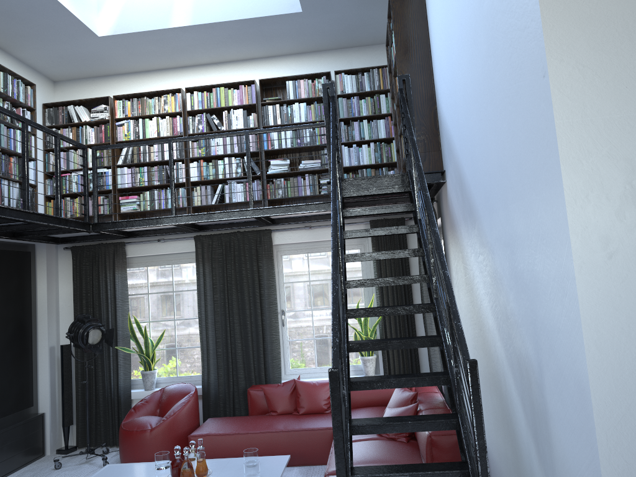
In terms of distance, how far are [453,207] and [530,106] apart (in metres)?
2.08

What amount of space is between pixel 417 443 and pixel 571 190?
10.9ft

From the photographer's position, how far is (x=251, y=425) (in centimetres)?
544

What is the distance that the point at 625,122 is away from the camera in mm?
1817

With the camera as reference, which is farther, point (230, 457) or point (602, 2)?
point (230, 457)

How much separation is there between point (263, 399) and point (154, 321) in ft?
5.75

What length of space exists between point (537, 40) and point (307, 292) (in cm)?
500

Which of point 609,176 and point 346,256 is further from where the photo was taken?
point 346,256

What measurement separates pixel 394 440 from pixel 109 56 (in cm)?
519

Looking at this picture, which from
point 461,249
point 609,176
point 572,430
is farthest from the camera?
point 461,249

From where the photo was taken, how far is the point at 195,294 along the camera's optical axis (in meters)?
6.74

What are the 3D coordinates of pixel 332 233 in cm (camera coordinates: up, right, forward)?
(-10, 8, 313)

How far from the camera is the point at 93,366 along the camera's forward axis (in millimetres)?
6480

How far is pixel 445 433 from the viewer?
3.91m

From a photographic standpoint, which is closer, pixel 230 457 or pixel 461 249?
pixel 461 249

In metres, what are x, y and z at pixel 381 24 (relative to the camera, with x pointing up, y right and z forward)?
(2.16, 0.72, 6.18)

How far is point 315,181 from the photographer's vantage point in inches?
249

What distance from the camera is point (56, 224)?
5.20 m

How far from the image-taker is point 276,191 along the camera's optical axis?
6363 mm

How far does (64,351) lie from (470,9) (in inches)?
227

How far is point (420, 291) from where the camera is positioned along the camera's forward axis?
602 centimetres

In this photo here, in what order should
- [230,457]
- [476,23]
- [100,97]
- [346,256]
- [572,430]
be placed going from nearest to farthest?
[572,430]
[476,23]
[346,256]
[230,457]
[100,97]

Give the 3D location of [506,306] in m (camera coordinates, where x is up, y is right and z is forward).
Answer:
(-0.45, 0.94, 2.75)
